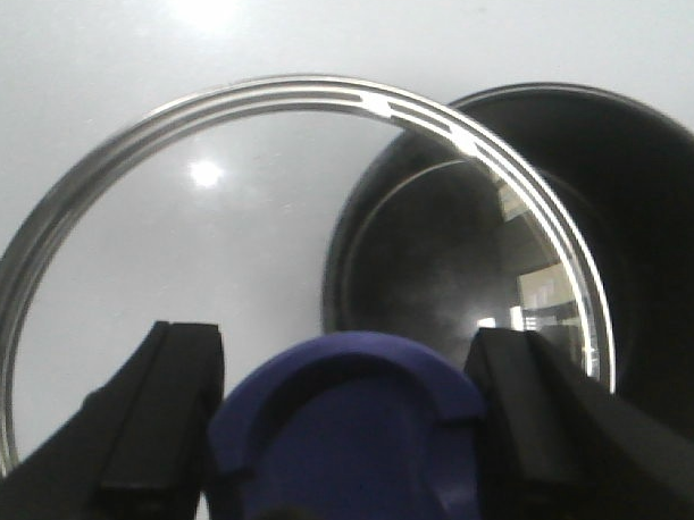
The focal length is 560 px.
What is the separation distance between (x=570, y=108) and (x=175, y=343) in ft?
0.566

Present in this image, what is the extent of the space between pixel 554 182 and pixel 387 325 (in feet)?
0.356

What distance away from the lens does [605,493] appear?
0.075 metres

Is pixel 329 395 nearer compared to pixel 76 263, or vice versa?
pixel 329 395

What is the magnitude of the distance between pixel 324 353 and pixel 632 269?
23.0 cm

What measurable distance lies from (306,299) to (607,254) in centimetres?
15.5

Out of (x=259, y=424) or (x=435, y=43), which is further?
(x=435, y=43)

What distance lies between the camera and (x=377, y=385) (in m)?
0.100

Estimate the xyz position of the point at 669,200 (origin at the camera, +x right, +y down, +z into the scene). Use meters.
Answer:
(0.130, -0.024, 0.227)

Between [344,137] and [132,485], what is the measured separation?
9.48 inches

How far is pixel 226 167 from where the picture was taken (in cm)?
28.9

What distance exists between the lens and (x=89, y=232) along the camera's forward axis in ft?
0.936

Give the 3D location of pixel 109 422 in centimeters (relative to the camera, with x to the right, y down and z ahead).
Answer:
(-3.4, 2.3, 8.0)

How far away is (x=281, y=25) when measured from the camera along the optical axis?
291 millimetres

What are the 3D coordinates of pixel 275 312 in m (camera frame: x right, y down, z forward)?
(-0.037, 0.027, 0.289)

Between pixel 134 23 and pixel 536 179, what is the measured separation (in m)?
0.223

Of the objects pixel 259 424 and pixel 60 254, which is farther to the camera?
pixel 60 254

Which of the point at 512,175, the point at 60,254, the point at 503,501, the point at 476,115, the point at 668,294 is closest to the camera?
the point at 503,501

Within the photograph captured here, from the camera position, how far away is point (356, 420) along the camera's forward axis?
10.0cm

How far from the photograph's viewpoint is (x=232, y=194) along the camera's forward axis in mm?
289

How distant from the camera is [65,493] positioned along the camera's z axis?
0.223ft

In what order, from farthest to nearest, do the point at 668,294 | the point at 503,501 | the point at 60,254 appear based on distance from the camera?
the point at 60,254, the point at 668,294, the point at 503,501

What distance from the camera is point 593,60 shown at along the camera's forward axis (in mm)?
290
